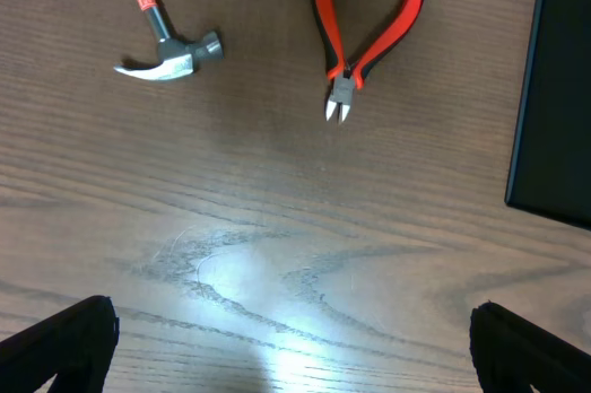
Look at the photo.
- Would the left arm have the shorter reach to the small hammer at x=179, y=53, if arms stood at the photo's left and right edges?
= yes
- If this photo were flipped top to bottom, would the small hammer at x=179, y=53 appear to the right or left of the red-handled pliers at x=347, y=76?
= left
